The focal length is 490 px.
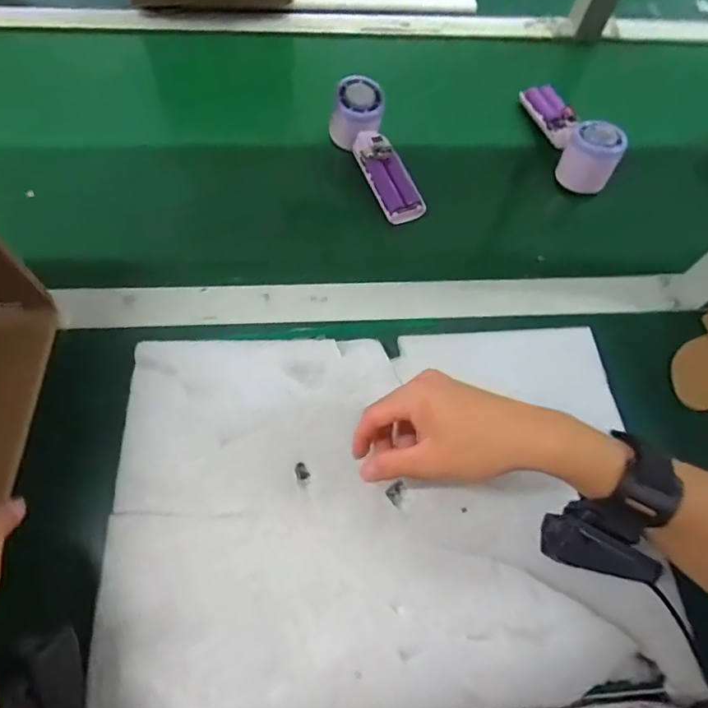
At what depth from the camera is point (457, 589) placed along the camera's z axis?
346 millimetres

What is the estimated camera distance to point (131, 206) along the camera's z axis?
0.582 metres

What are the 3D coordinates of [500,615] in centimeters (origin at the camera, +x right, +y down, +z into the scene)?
(9.9, 17.7, 33.7)

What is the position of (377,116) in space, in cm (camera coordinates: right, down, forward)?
(2.5, -25.2, 52.3)

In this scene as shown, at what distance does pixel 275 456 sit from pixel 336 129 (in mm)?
363

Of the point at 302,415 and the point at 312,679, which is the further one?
the point at 302,415

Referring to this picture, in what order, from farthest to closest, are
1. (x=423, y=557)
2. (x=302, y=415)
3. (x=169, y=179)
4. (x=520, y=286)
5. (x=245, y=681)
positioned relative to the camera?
(x=169, y=179) > (x=520, y=286) > (x=302, y=415) > (x=423, y=557) > (x=245, y=681)

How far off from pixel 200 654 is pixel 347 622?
3.90 inches

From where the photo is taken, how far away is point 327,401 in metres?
0.407

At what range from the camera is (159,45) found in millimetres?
745

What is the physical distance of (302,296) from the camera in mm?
463

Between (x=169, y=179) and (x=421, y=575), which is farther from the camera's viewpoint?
(x=169, y=179)

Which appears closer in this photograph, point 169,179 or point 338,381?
point 338,381

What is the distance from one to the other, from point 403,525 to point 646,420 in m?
0.228

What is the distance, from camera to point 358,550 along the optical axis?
0.358 metres

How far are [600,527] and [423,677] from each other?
0.150 meters

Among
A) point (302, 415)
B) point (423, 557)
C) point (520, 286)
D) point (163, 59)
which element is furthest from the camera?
point (163, 59)

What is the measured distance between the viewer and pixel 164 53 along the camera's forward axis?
0.751 meters

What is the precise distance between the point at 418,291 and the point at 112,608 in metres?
0.357

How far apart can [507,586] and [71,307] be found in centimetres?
42.0

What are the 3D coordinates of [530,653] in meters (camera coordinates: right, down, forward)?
(0.117, 0.198, 0.330)

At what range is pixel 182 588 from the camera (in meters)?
0.343

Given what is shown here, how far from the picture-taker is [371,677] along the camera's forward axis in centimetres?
32.1
